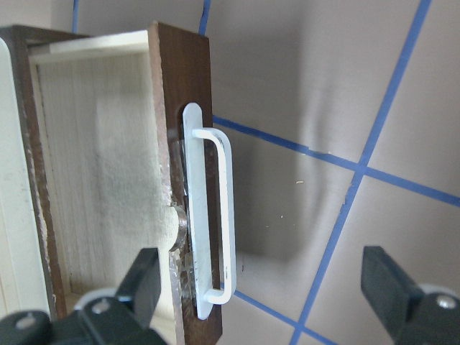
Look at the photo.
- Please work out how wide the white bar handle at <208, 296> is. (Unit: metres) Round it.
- Looks like 0.04 m.
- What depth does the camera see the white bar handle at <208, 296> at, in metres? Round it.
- About 0.32 m from the camera.
